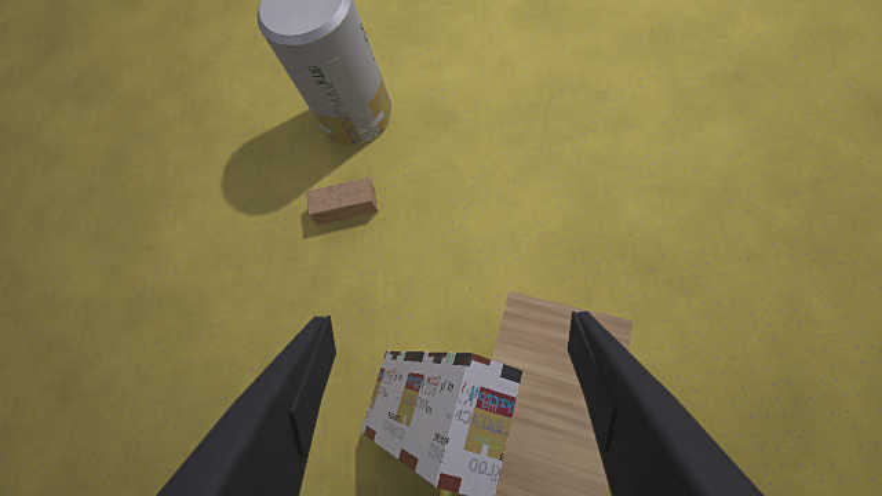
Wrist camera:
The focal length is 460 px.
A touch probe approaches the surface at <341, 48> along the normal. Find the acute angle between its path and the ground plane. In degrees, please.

0

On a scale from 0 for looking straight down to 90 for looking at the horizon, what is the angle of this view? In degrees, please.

22

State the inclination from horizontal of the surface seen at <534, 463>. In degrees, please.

0

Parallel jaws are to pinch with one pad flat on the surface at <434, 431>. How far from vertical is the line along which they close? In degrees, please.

58

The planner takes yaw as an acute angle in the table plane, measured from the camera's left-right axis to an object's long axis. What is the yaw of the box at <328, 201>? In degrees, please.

10

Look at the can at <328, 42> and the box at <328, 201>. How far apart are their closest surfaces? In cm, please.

4.6

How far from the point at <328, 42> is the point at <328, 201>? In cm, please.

11.8

